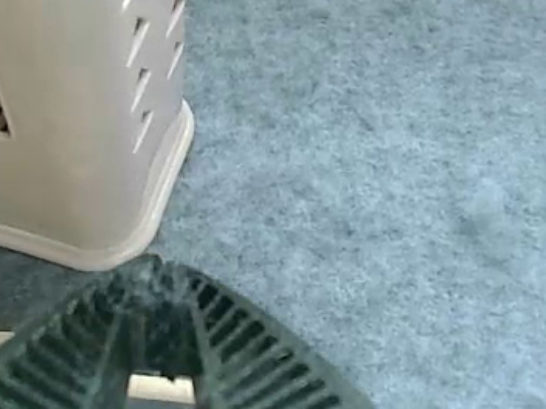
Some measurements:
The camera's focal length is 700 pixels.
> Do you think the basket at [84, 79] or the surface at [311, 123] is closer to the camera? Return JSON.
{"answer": "basket at [84, 79]"}
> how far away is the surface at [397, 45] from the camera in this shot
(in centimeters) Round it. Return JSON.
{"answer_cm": 26}
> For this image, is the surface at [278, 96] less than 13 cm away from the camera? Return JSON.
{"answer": false}
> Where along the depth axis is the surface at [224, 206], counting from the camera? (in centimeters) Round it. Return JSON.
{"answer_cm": 22}
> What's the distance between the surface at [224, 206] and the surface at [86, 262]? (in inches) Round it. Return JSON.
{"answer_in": 2}
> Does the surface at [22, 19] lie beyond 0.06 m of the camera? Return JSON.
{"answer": true}
